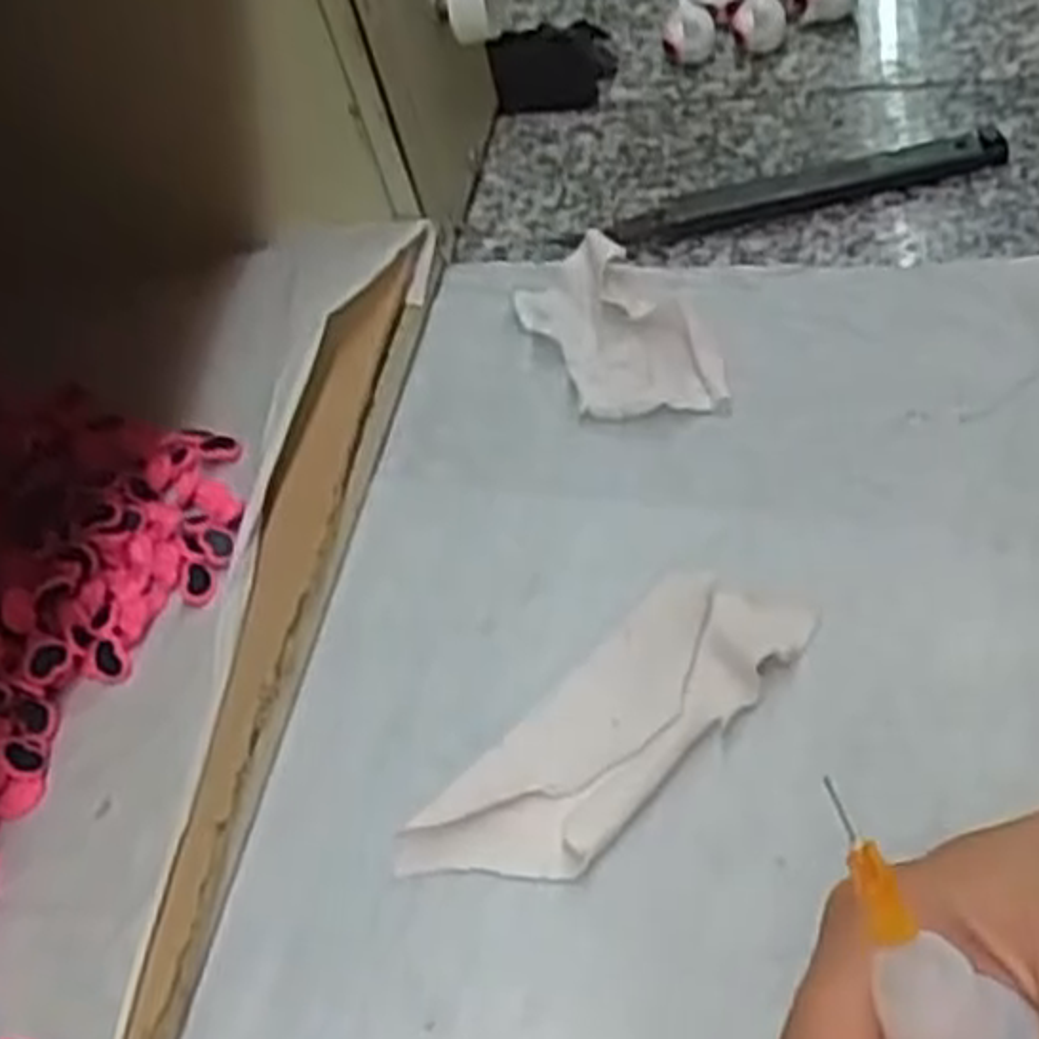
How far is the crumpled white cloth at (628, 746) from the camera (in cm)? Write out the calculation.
Endpoints: (397, 874), (814, 612)
Physical size ≈ 12.1 cm
Size in pixels = √((814 − 397)² + (874 − 612)²) = 492 px
Focal length ≈ 1380 px
Depth = focal length × physical size ÷ size in pixels = 1380 × 12.1 ÷ 492 = 33.9 cm
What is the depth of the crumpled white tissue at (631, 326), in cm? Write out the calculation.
Endpoints: (586, 232), (723, 404)
Physical size ≈ 6.9 cm
Size in pixels = √((723 − 586)² + (404 − 232)²) = 220 px
Depth = focal length × physical size ÷ size in pixels = 1380 × 6.9 ÷ 220 = 43.3 cm
